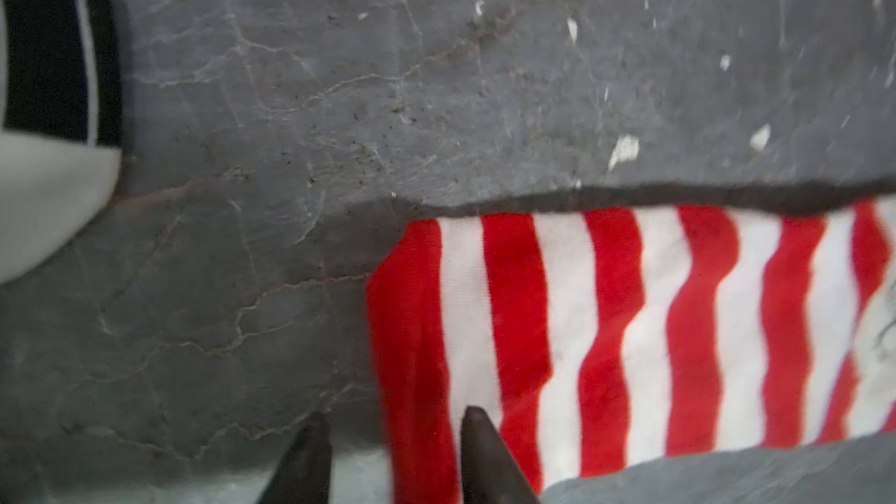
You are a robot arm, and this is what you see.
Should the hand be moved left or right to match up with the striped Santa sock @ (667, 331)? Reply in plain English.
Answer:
In this image, the striped Santa sock @ (667, 331) sits on the gripper's right.
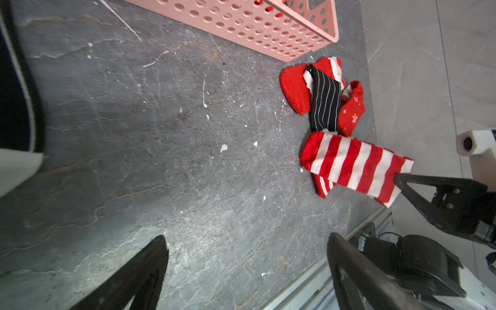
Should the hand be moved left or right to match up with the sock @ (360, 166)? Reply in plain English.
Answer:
In this image, the sock @ (360, 166) sits on the gripper's right.
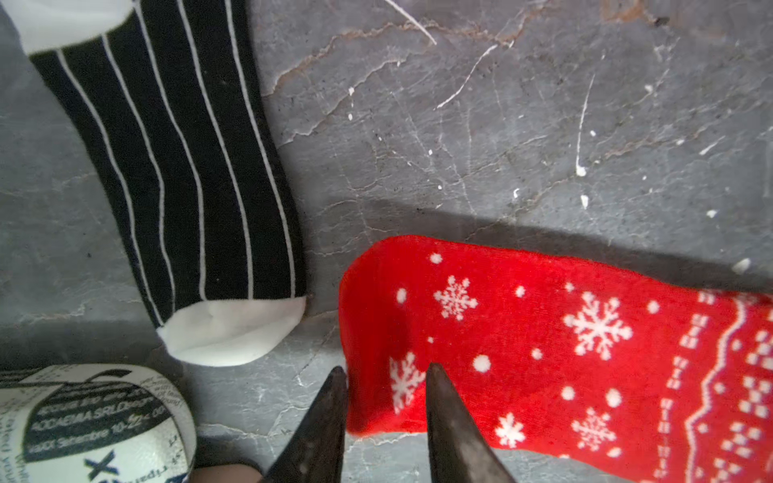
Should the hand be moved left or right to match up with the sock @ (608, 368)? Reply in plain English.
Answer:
In this image, the sock @ (608, 368) sits on the gripper's right.
